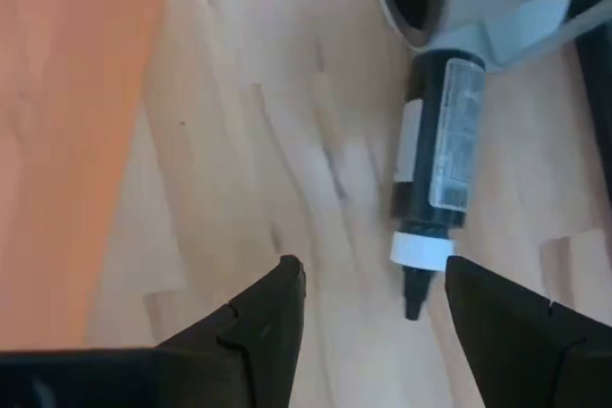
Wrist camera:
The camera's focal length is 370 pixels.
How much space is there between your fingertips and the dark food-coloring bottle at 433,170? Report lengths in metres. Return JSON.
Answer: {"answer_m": 0.06}
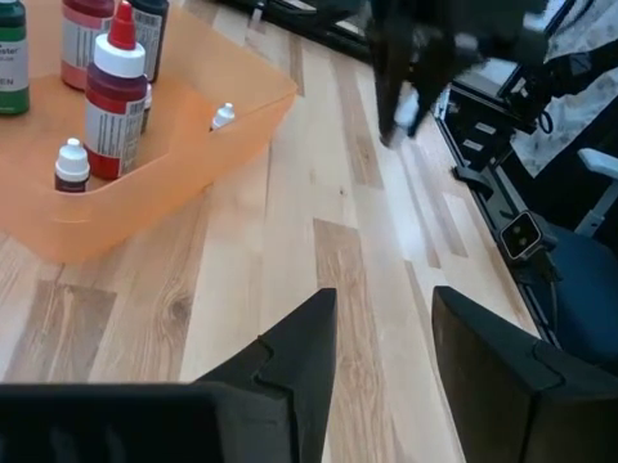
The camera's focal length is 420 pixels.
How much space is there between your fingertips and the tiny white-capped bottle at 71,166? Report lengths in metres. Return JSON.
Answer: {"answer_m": 0.24}
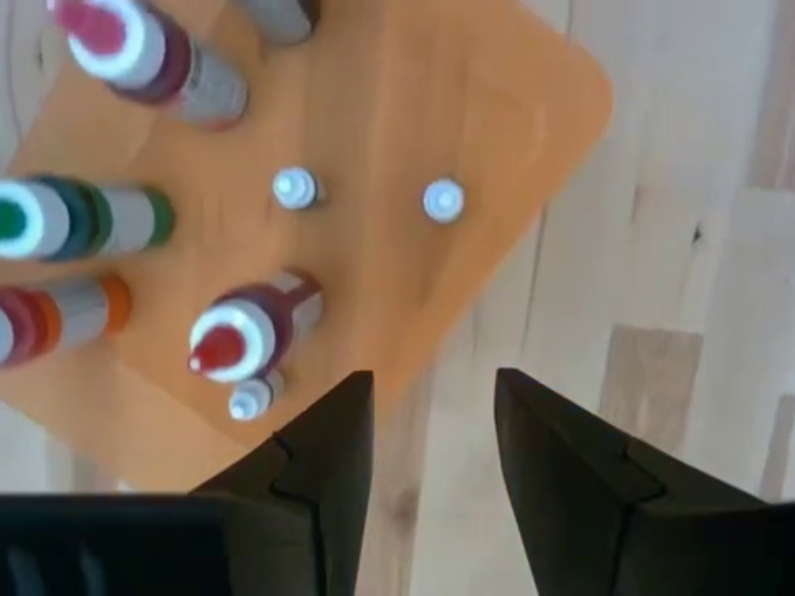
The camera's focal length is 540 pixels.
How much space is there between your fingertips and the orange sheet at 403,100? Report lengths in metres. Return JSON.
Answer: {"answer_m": 0.20}
